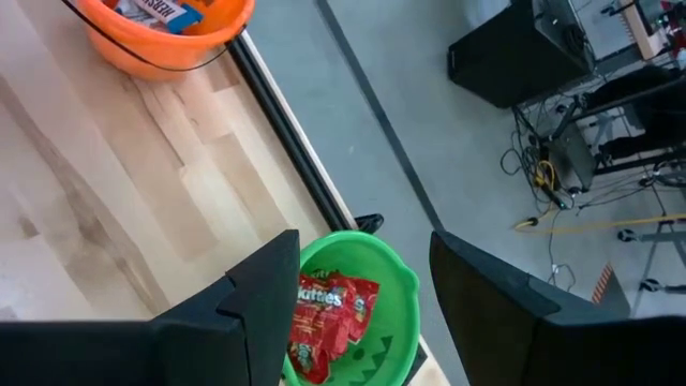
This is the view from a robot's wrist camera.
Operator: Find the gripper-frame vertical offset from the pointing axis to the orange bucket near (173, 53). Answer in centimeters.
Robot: 6.1 up
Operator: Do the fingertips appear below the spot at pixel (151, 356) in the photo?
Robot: no
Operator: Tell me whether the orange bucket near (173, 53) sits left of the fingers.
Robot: yes
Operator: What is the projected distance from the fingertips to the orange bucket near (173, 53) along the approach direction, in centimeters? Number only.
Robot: 23.3
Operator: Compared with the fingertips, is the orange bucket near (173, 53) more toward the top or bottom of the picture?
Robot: top
